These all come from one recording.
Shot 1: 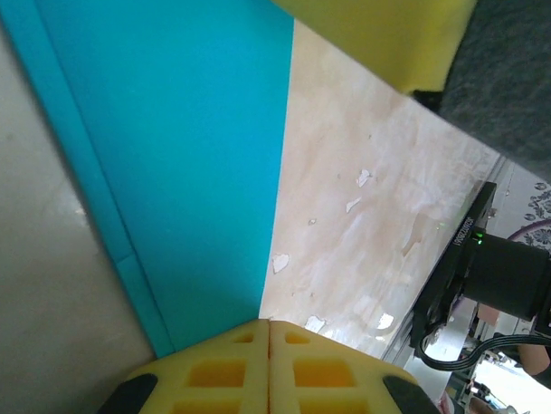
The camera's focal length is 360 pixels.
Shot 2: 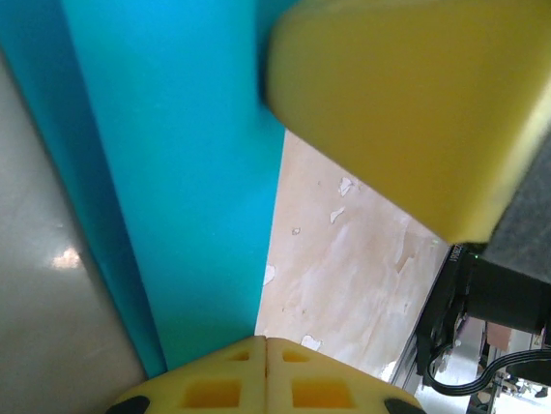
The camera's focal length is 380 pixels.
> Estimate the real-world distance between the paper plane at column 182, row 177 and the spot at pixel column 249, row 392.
Just about 4 cm.
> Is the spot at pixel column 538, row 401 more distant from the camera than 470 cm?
no
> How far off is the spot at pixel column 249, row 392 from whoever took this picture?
Approximately 7 cm.
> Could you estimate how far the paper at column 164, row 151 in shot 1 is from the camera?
About 6 cm.
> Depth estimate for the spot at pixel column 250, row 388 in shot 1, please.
Its depth is about 6 cm.
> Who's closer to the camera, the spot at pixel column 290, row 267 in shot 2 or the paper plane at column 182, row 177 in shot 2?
The paper plane at column 182, row 177 in shot 2, I think.
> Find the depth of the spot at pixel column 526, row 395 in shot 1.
That's 309 cm.
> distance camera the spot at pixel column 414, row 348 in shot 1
It's roughly 31 cm from the lens.
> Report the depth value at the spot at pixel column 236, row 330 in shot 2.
Roughly 9 cm from the viewpoint.
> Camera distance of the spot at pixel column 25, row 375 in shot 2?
Estimated at 5 cm.
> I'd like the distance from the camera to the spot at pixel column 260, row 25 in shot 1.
Somewhere near 7 cm.
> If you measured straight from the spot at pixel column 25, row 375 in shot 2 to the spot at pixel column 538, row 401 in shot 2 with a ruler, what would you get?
Somewhere around 416 cm.
